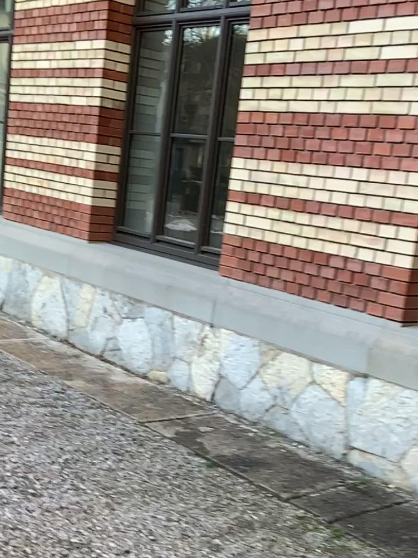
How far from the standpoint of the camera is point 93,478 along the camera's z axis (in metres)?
4.24

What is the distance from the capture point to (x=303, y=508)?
4.16 metres

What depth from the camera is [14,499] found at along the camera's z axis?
3.86m

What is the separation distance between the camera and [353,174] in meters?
4.97

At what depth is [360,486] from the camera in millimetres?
4473

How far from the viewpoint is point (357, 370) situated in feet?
15.9

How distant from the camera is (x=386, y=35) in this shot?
482 cm
